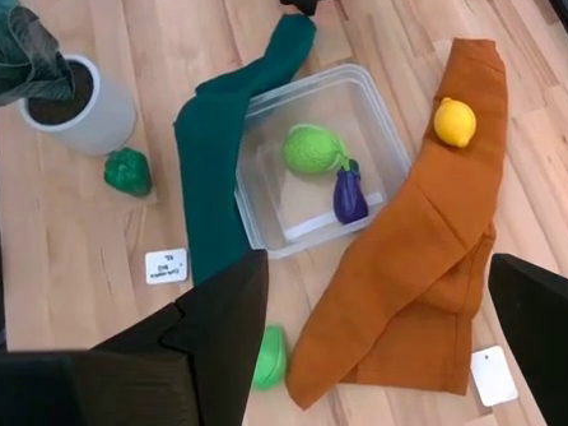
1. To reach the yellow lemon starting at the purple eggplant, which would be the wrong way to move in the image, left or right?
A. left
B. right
A
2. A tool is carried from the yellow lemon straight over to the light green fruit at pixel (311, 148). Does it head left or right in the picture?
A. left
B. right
A
